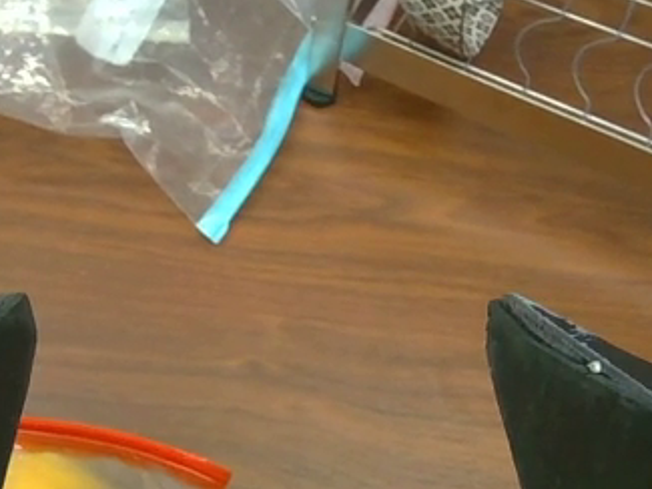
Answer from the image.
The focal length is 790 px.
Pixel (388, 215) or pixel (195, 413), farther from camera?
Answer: Pixel (388, 215)
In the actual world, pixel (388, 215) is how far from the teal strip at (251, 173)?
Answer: 8.6 cm
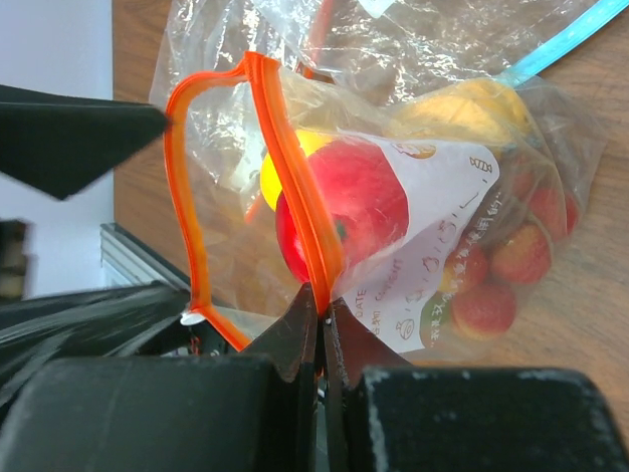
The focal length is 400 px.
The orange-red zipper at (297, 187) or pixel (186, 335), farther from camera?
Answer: Pixel (186, 335)
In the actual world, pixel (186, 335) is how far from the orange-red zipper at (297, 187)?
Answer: 56.1 cm
